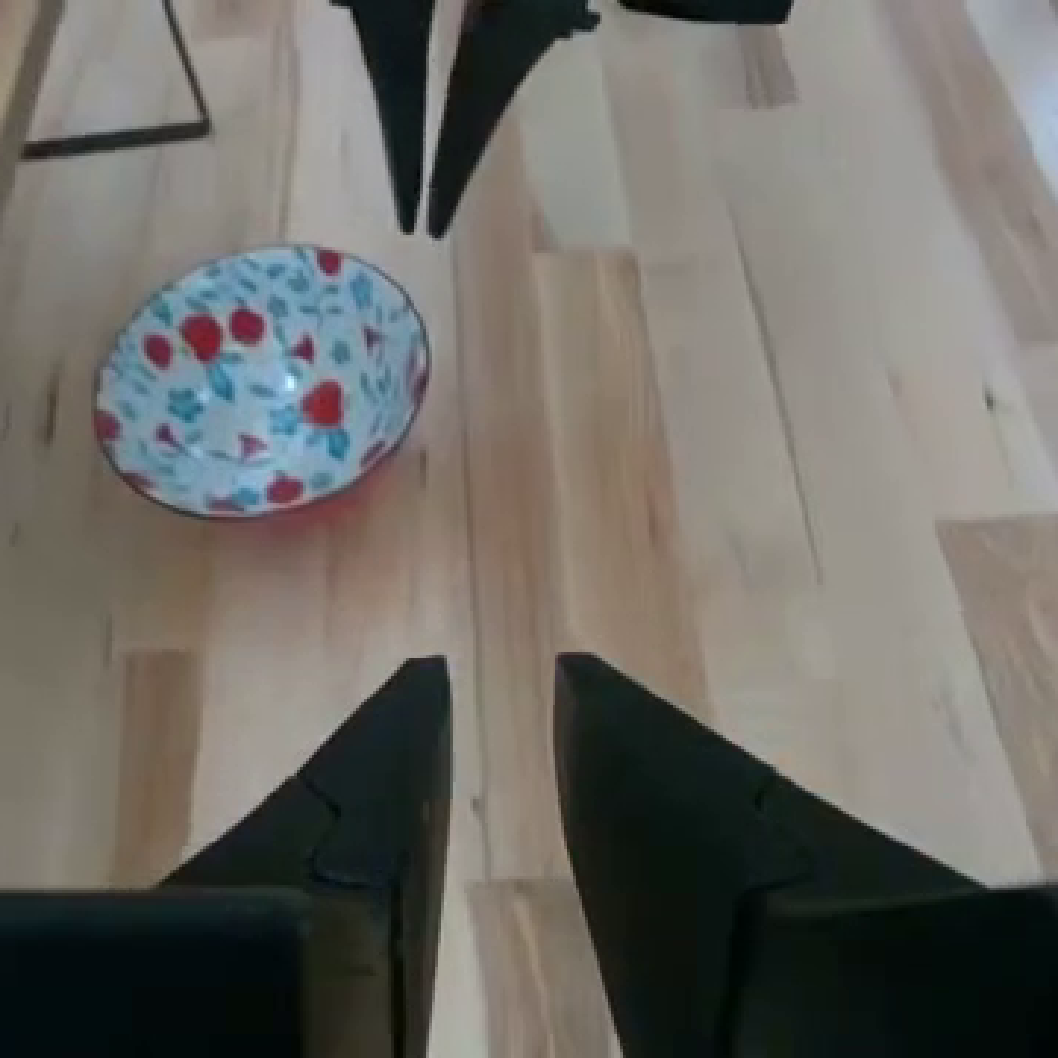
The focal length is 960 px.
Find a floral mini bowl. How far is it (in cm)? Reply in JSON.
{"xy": [260, 392], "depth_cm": 38.5}
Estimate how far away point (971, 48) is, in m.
0.450
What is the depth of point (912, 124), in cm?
43.0
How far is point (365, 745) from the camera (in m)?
0.080
